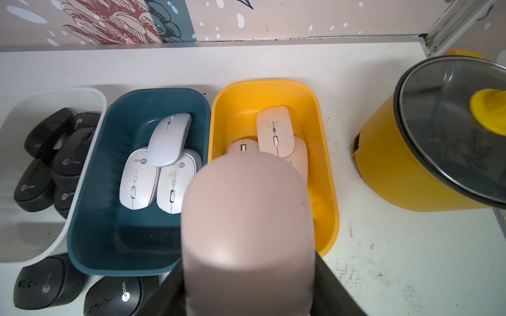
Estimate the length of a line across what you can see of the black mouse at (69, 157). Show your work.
True size ≈ 8.7 cm
Edge pixels: (60, 185), (79, 129)
Size in the image = √((79 − 60)² + (185 − 129)²) = 59 px
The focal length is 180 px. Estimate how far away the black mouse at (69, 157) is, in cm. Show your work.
Distance from the camera = focal length × true size / size in the image = 180 × 8.7 / 59 = 26.5 cm
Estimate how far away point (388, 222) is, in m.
0.27
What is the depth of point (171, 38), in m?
0.44
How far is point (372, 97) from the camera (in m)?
0.35
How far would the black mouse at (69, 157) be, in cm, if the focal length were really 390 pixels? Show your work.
Distance from the camera = focal length × true size / size in the image = 390 × 8.7 / 59 = 57.5 cm
